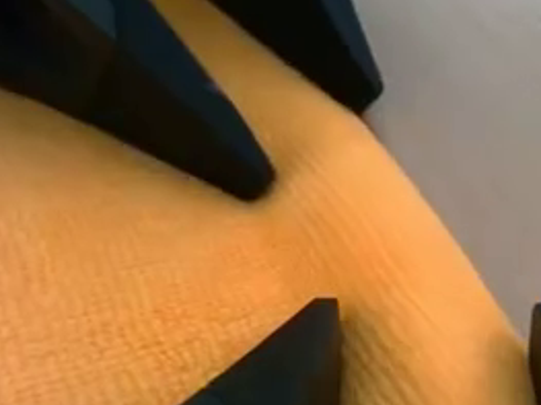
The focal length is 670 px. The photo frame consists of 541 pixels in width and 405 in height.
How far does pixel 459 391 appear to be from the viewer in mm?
97

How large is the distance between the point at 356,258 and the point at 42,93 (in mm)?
80

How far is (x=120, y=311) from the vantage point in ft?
0.41

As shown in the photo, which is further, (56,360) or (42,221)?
(42,221)

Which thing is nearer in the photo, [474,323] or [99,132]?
[474,323]

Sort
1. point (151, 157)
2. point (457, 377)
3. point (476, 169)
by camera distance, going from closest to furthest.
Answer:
point (457, 377), point (476, 169), point (151, 157)

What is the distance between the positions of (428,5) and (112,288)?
0.361 feet

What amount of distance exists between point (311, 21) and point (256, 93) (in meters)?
0.02

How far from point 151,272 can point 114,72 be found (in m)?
0.04

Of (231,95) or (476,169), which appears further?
(231,95)

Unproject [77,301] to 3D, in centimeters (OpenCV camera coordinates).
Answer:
(-3.4, 1.8, 12.7)

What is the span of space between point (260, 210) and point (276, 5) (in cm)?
5.6

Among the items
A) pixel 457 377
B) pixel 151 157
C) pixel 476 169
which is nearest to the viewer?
pixel 457 377

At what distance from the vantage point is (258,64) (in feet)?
0.55

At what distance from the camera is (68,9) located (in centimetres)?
13.0

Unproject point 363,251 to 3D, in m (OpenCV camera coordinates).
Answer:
(0.017, 0.009, 0.121)

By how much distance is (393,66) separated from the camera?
0.525 feet

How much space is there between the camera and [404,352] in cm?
10.4

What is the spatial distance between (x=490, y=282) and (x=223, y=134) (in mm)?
60

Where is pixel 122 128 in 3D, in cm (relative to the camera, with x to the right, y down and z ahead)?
(-3.0, -1.6, 15.0)

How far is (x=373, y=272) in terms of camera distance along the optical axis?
0.384 ft

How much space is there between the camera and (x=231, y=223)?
5.44 inches

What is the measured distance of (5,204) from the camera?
5.71 inches
